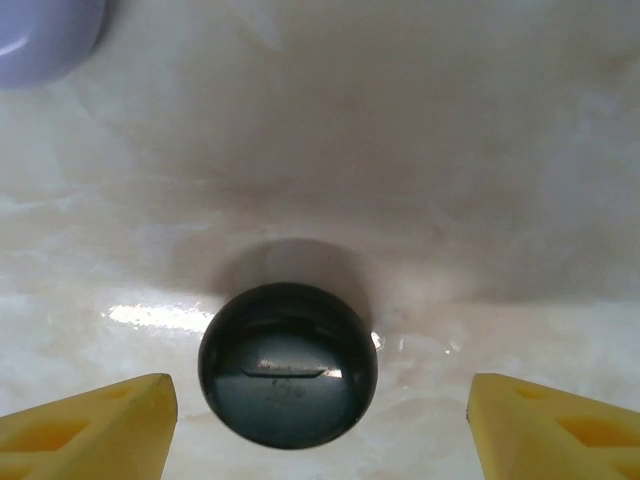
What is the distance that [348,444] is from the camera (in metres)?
0.132

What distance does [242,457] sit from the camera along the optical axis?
136 mm

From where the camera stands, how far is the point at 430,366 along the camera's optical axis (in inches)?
4.76

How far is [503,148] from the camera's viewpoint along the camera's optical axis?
0.326ft

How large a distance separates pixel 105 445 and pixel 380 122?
0.292 feet

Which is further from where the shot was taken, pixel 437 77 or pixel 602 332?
pixel 602 332

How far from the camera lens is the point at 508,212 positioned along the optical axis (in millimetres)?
105

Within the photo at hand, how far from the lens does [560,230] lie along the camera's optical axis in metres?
0.106

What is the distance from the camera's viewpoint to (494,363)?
0.393ft

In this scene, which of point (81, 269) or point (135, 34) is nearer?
point (135, 34)

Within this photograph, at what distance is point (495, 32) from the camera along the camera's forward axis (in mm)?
91

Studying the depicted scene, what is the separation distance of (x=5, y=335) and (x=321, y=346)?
103 millimetres

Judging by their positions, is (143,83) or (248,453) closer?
(143,83)

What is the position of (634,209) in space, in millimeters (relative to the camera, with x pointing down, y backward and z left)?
(-9, -103, -83)

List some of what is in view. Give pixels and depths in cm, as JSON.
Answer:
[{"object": "purple case", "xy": [45, 35], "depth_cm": 7.9}, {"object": "black case", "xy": [288, 362], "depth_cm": 10.0}]

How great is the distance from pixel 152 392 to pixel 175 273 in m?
0.039

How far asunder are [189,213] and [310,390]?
0.189 feet

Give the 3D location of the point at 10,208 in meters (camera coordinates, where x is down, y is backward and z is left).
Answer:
(-0.010, -0.109, 0.087)
